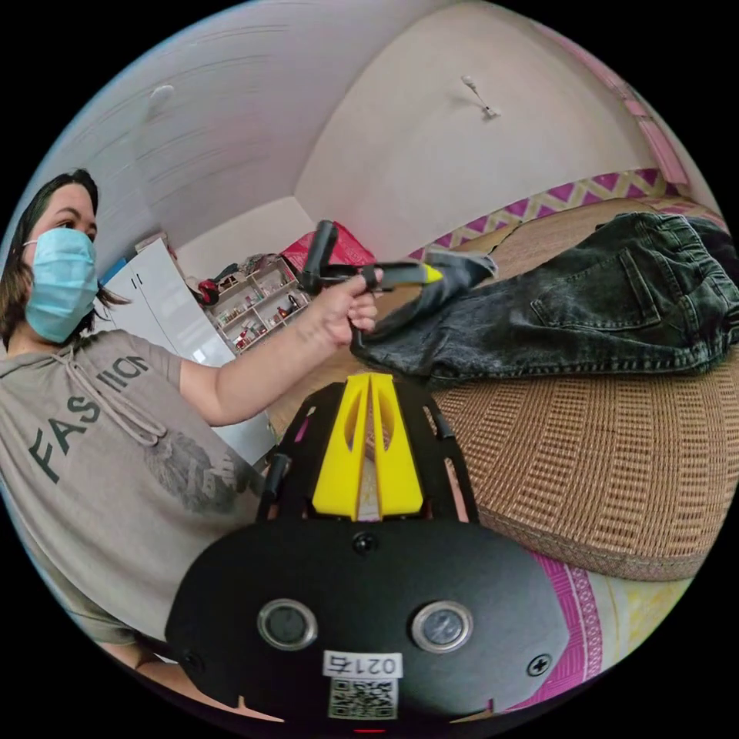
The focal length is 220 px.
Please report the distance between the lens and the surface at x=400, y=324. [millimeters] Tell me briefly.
Around 664 mm.
